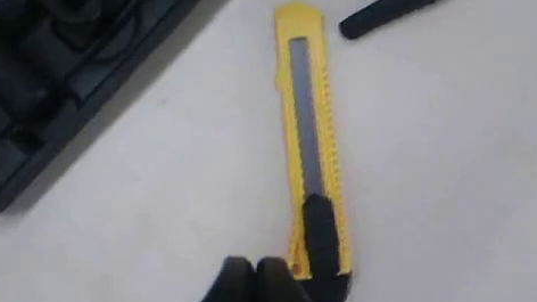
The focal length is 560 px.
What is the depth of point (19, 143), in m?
0.261
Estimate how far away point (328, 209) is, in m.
0.265
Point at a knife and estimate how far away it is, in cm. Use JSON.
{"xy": [313, 147], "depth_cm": 27.2}
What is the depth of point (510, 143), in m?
0.277
